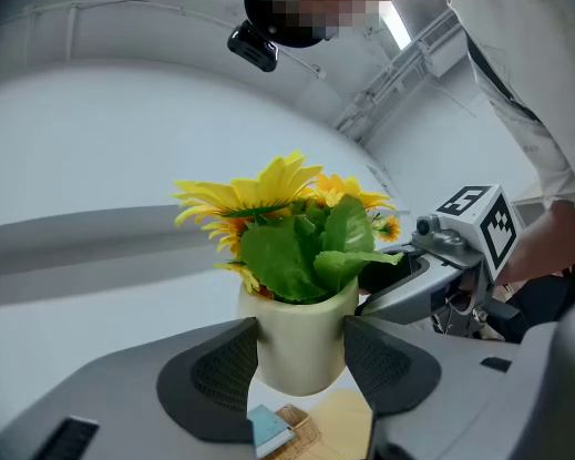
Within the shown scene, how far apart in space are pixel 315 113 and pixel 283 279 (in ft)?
7.827

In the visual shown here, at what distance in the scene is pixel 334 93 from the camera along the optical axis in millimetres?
1683

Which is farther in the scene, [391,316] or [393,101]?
[393,101]

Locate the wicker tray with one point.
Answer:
[301,437]

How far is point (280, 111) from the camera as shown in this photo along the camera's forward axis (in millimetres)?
1320

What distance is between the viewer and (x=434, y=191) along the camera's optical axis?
1898mm

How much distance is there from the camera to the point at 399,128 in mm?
2158

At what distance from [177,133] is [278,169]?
2.297ft

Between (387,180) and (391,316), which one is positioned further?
(387,180)

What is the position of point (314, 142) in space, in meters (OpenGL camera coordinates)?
(0.211, 0.727, -1.278)

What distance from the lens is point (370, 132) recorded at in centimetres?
248.6

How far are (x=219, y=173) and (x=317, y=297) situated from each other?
1.869 ft

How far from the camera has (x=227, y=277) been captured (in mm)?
538

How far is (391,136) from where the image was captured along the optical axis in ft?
7.508

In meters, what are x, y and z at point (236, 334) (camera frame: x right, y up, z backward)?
(-0.031, -0.061, -0.086)

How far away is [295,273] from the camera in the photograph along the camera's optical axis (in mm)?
106

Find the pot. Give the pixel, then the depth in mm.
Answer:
(300, 338), 99 mm

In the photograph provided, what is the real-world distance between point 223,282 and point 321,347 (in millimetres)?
492

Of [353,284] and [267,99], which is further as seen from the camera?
[267,99]
